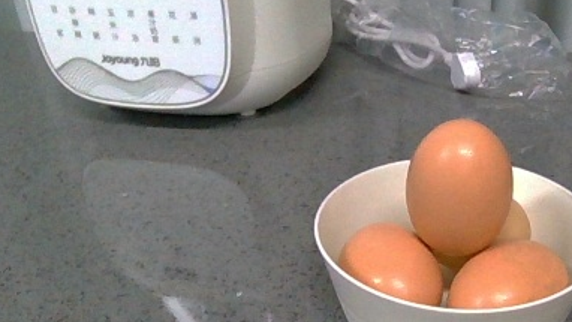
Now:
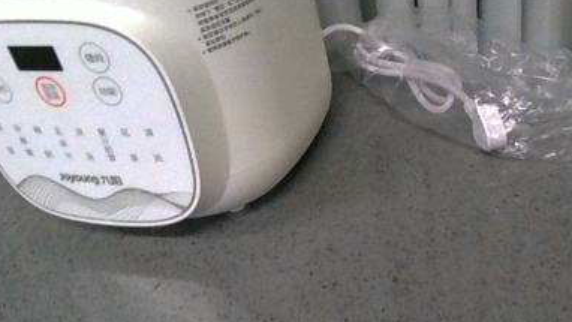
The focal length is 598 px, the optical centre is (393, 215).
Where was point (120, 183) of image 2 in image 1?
[157, 65]
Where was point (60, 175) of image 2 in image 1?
[102, 57]
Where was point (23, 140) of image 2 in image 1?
[75, 22]
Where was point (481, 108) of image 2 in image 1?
[459, 54]
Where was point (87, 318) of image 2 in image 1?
[119, 173]
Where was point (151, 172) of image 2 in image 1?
[188, 55]
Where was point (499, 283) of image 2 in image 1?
hidden
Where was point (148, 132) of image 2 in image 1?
[193, 15]
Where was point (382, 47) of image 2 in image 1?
[372, 16]
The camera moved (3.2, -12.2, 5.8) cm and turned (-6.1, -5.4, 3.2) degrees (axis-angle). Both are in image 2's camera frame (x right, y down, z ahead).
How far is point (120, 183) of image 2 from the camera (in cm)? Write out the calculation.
Match in image 1: (157, 65)
Lens distortion: small
Corrected for the turn = (157, 65) rotated by (6.1, 5.4, -3.2) degrees = (204, 13)
Shift in y = 13 - 183 = -170 px
Pixels from centre = 13 - 215 = -202 px
Depth = (focal length · move down - pixels from centre · move ahead) / shift = (598 · (-12.2) - (-202) · 5.8) / (-170) = (-7295.6 - (-1171.6)) / (-170) = -6124 / (-170) = 36.0 cm
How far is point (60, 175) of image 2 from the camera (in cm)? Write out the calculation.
Match in image 1: (102, 57)
Lens distortion: small
Corrected for the turn = (102, 57) rotated by (6.1, 5.4, -3.2) degrees = (151, 10)
Shift in y = 10 - 175 = -165 px
Pixels from centre = 10 - 215 = -205 px
Depth = (focal length · move down - pixels from centre · move ahead) / shift = (598 · (-12.2) - (-205) · 5.8) / (-165) = (-7295.6 - (-1189)) / (-165) = -6106.6 / (-165) = 37.0 cm
